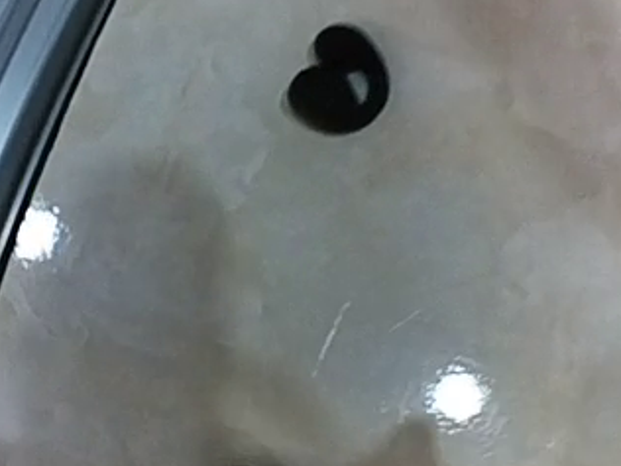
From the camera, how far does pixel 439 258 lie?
0.158 m

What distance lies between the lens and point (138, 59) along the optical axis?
0.546ft

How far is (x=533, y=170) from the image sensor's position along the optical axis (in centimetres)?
16.1

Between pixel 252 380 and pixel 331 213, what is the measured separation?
0.044 m

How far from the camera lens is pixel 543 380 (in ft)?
0.504

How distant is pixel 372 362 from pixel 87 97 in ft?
0.320

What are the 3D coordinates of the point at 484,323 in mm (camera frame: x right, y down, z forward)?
(41, 22, 156)

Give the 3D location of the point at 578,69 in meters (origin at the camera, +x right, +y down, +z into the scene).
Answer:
(0.072, -0.043, 0.166)

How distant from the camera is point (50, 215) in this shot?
6.30 inches

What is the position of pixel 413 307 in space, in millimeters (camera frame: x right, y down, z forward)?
(24, 18, 157)

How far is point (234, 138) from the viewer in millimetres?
163

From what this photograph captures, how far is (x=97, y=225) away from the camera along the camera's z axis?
0.524 ft

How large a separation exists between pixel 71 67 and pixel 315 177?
7.2 centimetres

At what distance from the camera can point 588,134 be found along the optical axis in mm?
163

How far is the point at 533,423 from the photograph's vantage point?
0.499ft

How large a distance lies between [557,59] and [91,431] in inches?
5.98

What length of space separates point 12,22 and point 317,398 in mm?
129

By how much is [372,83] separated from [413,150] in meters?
0.019
